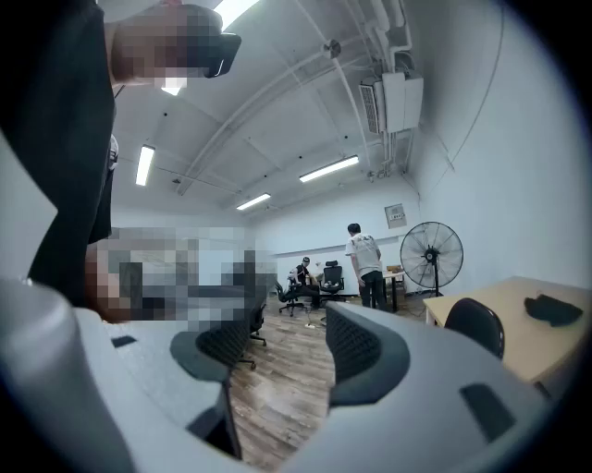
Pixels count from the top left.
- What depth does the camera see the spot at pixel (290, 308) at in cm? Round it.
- 334 cm
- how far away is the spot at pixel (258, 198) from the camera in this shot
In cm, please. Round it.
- 351 cm
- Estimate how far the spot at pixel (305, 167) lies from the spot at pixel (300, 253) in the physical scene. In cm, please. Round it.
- 264 cm
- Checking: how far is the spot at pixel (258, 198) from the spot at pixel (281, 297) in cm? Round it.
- 254 cm
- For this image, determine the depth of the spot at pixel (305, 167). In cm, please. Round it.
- 335 cm
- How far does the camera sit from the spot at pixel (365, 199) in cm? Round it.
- 351 cm
